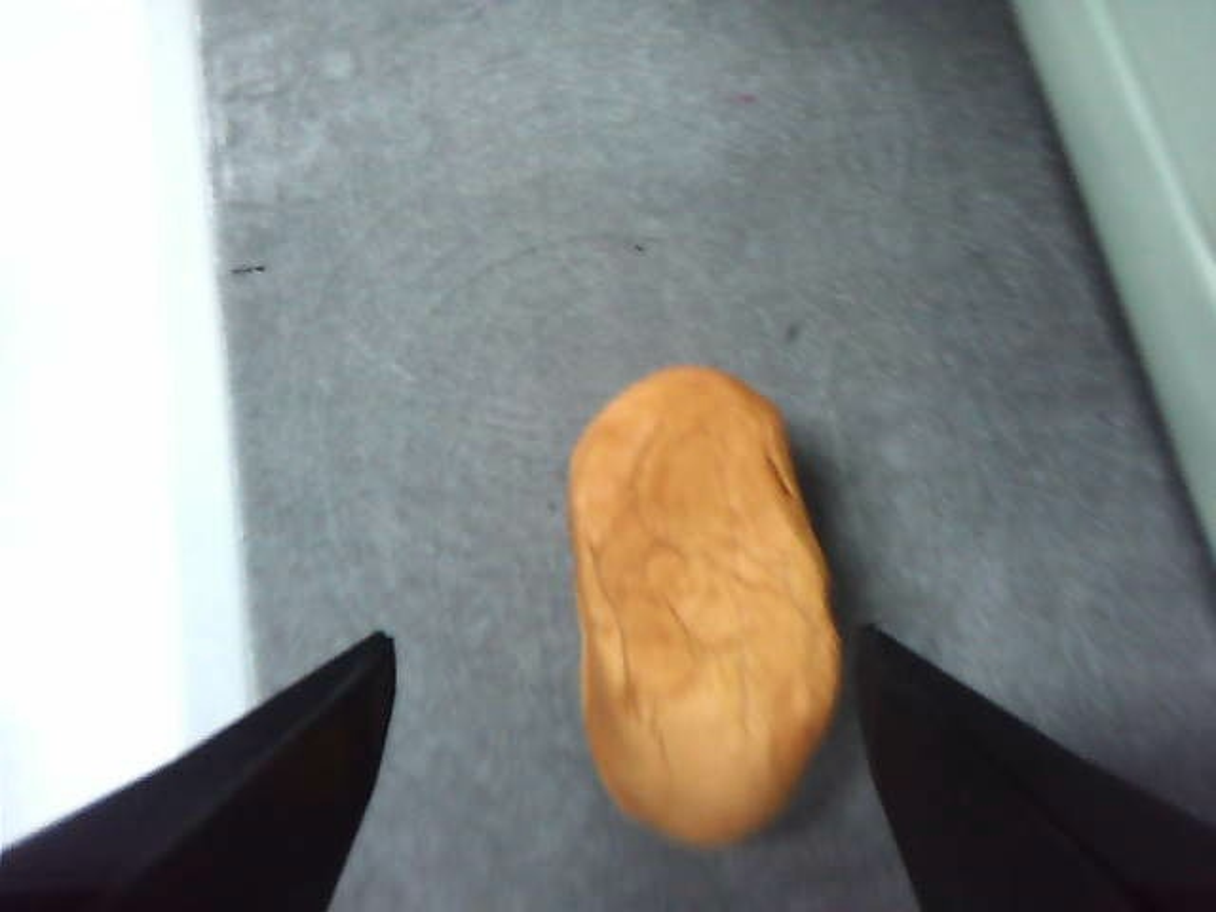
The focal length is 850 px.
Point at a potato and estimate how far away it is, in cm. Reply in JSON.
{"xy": [711, 645], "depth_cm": 15.3}
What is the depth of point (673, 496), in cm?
16.0
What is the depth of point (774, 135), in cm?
23.2
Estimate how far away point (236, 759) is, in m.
0.086
